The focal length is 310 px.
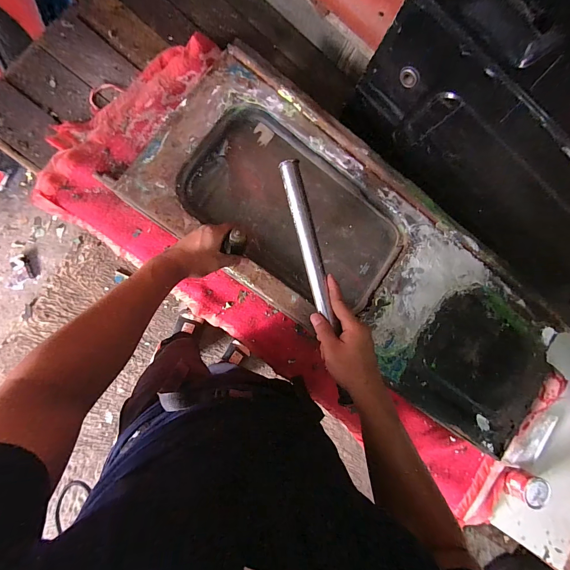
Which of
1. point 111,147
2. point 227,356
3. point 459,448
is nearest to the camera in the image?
point 111,147

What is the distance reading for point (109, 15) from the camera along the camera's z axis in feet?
2.226

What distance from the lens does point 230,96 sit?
62.4 cm

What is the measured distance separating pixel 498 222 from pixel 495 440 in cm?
49.4

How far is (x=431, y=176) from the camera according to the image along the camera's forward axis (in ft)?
2.223

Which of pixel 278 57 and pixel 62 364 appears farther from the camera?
pixel 278 57

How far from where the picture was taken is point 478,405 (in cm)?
68.0

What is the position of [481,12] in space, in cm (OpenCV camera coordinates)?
(26.1, -36.0, 41.3)

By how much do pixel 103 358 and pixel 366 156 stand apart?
590 mm

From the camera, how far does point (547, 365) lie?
2.416ft

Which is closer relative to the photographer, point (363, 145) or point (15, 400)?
point (15, 400)

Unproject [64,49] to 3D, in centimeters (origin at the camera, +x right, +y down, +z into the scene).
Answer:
(-44.5, -47.7, 66.2)

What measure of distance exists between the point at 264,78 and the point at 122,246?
0.443m

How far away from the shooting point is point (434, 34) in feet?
1.523

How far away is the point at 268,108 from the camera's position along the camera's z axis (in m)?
0.640

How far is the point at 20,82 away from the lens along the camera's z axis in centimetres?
64.2

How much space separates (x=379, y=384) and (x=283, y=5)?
871mm

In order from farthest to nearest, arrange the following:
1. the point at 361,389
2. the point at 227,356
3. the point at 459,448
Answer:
the point at 227,356 > the point at 459,448 > the point at 361,389

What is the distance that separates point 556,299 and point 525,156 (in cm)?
37.0

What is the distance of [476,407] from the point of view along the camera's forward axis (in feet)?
2.232

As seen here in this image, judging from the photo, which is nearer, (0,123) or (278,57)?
(0,123)

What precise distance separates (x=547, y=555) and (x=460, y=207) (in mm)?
929

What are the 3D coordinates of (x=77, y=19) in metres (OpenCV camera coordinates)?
(-0.423, -0.543, 0.668)
